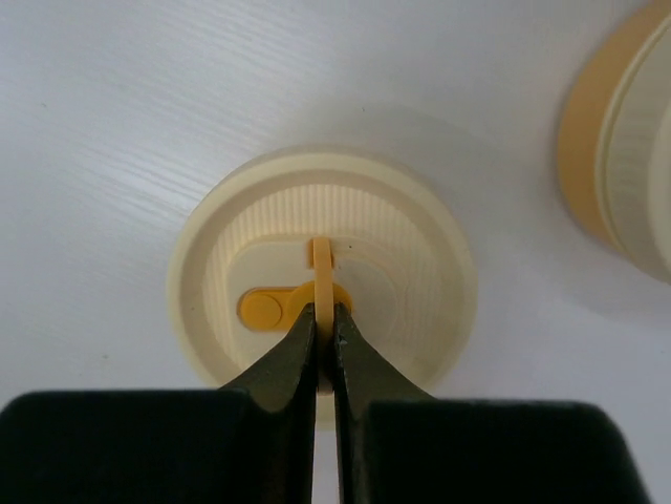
### distance from camera to the spot at pixel 669,193? Use a full sentence.
Along the camera's viewing axis, the spot at pixel 669,193 is 4.9 inches out.

### Along the viewing direction, how far away is the spot at pixel 202,101? Use a full sentence.
The range from the camera to the spot at pixel 202,101 is 7.1 inches.

### Which of these two is further from the camera: the spot at pixel 235,70, the spot at pixel 601,387? Use a full sentence.
Of the two, the spot at pixel 235,70 and the spot at pixel 601,387, the farther is the spot at pixel 601,387.

### Need depth of the spot at pixel 44,280 from the camera. Use a full sentence.
The distance between the lens and the spot at pixel 44,280 is 8.5 inches.

### Estimate the distance between the camera and the spot at pixel 413,88. Use a full sentence.
The z-distance from the camera to the spot at pixel 413,88 is 7.0 inches.

### What depth does the camera see the spot at pixel 78,126 at? Use a full sentence.
In camera coordinates, the spot at pixel 78,126 has a depth of 7.3 inches.

